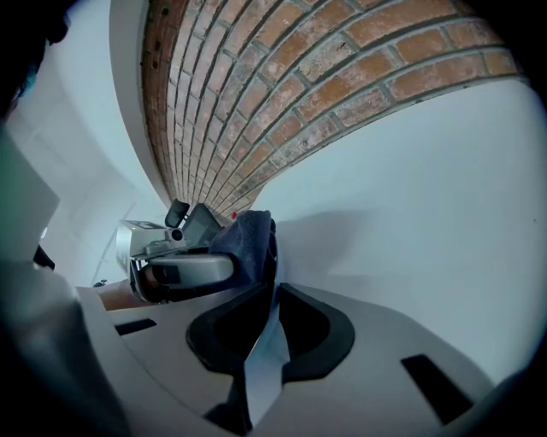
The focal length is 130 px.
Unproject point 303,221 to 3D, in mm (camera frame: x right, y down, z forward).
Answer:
(49, 1, 207)

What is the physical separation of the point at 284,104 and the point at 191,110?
34.5cm

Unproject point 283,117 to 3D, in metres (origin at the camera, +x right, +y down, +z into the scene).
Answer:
(0.024, -0.259, 0.273)

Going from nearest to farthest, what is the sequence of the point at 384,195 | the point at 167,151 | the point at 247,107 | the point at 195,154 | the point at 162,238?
the point at 384,195 < the point at 162,238 < the point at 247,107 < the point at 195,154 < the point at 167,151

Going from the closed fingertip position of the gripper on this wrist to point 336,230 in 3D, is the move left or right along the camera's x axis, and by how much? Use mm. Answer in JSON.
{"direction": "right", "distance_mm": 84}

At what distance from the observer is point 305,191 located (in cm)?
25.3

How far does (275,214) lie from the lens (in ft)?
0.968

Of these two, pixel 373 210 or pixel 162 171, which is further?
pixel 162 171

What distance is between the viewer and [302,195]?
0.839ft

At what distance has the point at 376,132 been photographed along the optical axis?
6.78 inches

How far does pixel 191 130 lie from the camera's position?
1.343 ft

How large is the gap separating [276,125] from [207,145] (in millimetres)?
332

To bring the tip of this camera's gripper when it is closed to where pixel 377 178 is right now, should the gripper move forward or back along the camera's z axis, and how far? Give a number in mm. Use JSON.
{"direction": "forward", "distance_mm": 29}

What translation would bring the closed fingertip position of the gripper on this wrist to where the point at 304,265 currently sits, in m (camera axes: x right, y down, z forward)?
(0.047, 0.004, 0.052)

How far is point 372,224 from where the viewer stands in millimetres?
116

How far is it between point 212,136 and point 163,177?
3.546 feet

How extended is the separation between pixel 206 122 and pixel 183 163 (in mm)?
433

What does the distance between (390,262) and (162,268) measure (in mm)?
210

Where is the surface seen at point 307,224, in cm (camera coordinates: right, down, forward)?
(5.2, 0.5, 19.7)

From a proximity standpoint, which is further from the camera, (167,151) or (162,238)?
(167,151)

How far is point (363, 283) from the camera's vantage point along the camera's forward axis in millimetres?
94

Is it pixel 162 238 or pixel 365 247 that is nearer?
pixel 365 247

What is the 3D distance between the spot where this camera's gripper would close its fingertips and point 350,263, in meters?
0.085

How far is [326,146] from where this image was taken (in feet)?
0.963

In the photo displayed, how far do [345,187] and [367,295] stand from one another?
0.145m

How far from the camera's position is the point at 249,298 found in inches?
3.08

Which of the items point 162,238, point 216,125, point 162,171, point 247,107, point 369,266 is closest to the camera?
point 369,266
